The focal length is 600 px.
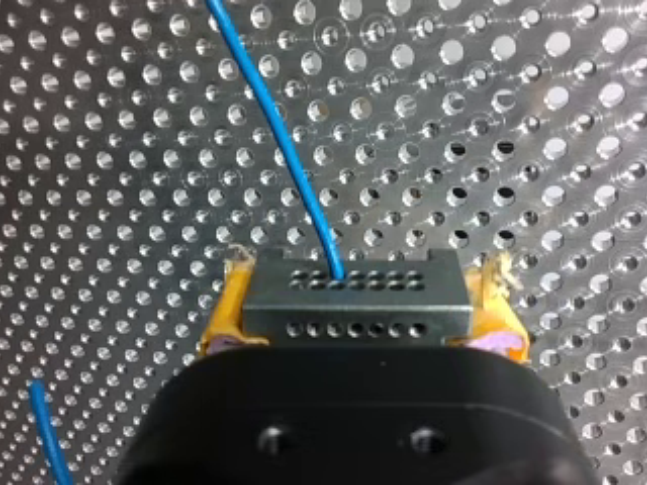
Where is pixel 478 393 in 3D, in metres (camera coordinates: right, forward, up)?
(0.020, 0.077, -0.020)

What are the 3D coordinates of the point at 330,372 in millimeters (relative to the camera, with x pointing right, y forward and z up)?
(1, 82, -18)

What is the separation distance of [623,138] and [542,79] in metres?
0.039

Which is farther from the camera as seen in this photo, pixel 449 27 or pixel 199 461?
pixel 449 27

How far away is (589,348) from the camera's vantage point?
0.897 ft

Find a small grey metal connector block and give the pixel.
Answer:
[352,294]

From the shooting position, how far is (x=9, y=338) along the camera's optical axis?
40.3 centimetres

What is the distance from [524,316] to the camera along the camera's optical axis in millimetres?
277

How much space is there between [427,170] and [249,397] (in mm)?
201

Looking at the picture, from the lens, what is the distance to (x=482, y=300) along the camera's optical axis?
0.126 m

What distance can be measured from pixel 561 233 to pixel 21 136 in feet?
0.907

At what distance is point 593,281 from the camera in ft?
0.853

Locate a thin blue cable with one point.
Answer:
[275,132]

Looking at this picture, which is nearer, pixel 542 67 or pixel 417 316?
pixel 417 316

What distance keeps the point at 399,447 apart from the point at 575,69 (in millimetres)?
202

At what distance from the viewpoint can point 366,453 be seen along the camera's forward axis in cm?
6.9

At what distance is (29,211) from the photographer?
0.350 metres

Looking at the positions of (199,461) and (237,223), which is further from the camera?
(237,223)

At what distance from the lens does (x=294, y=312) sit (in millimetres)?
117
